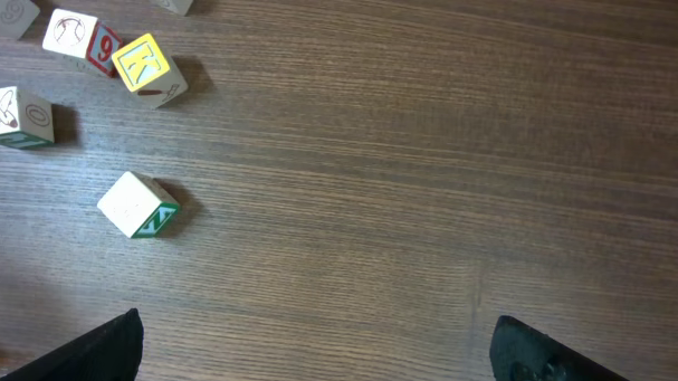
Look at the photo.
| nearest to tool tip (the circle near x=36, y=113 vs the eight cube near x=150, y=74) | eight cube |
| the bird cube near x=13, y=113 along-axis distance ahead of gripper (cm) | 15.6 |
| wrist frame vert delta from the tool axis to the bird cube near x=13, y=113 (cm) | up by 2.7 |
| the bird cube near x=13, y=113 horizontal side vs hand | left |
